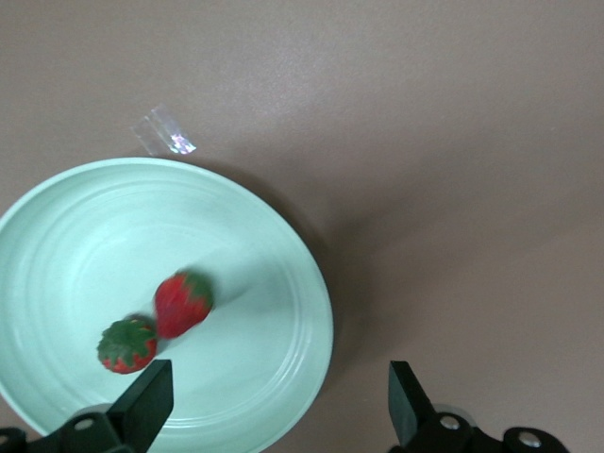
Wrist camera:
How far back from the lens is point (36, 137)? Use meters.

The camera is 0.202 meters from point (36, 137).

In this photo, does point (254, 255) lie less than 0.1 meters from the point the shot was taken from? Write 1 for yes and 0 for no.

0

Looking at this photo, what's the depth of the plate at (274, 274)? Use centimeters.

That's 21.7 centimeters.

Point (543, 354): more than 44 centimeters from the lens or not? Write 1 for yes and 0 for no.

0

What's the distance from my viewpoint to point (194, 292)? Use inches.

That's 8.3 inches.

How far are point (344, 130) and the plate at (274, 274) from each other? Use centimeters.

About 9.2 centimeters.

